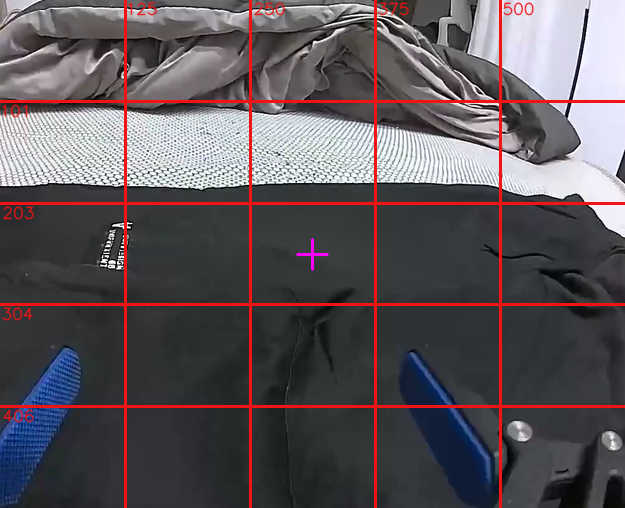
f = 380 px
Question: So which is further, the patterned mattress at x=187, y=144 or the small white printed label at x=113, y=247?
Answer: Probably the patterned mattress.

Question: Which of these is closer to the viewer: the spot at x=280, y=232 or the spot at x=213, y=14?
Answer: That's the spot at x=280, y=232.

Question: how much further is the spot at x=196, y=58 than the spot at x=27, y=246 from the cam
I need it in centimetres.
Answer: Approximately 38.9 centimetres.

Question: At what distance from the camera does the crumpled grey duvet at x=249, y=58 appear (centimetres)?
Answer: About 70.3 centimetres.

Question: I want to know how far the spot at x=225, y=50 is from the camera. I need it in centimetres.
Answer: I'd say 66.1 centimetres.

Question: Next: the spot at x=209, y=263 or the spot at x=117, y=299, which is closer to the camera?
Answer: The spot at x=117, y=299.

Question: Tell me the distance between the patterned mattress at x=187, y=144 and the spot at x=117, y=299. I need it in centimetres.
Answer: Roughly 39.2 centimetres in a straight line.

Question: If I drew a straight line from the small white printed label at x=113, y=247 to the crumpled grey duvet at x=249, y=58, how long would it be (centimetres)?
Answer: The distance is about 57.6 centimetres.

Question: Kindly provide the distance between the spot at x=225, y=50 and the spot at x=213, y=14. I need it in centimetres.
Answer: I'd say 8.3 centimetres.

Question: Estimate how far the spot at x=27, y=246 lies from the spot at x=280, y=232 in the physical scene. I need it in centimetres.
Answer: roughly 22.6 centimetres

